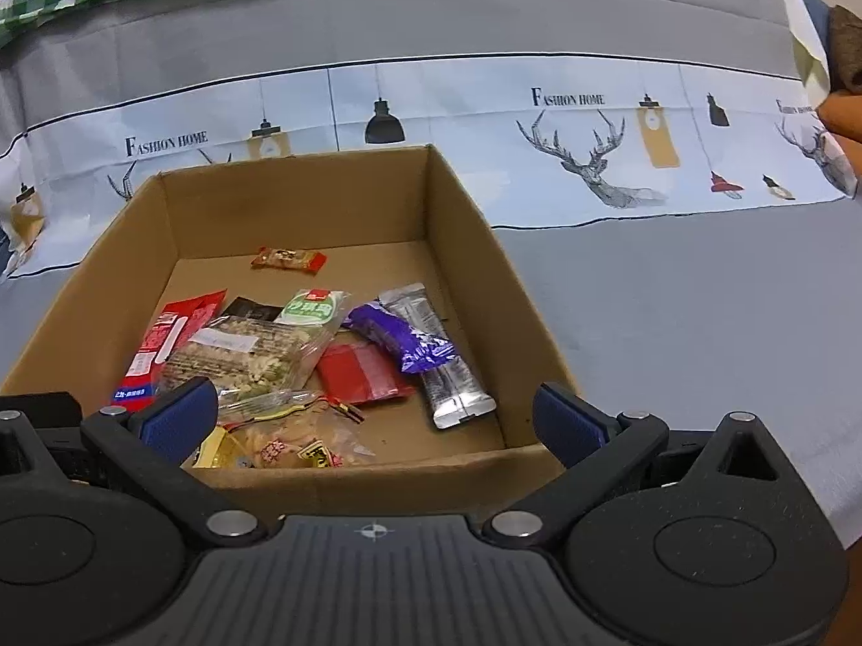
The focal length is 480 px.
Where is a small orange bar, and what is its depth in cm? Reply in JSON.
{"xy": [290, 258], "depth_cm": 46.6}
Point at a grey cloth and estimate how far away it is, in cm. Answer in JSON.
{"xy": [672, 290], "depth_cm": 44.5}
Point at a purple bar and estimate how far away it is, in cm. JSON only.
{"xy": [397, 335], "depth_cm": 32.1}
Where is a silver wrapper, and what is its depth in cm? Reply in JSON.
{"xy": [455, 387], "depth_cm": 30.6}
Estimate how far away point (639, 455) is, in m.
0.07
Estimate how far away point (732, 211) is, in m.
0.59
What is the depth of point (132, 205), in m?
0.39
